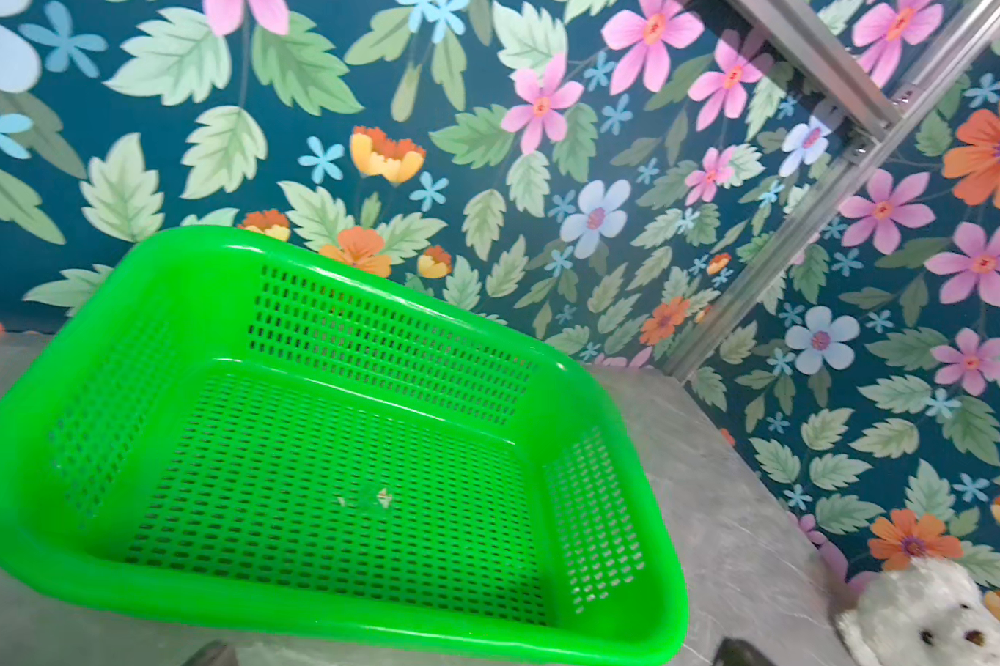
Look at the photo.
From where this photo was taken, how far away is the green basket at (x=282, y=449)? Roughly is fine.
around 37 centimeters
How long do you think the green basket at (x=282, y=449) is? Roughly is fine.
around 38 centimeters
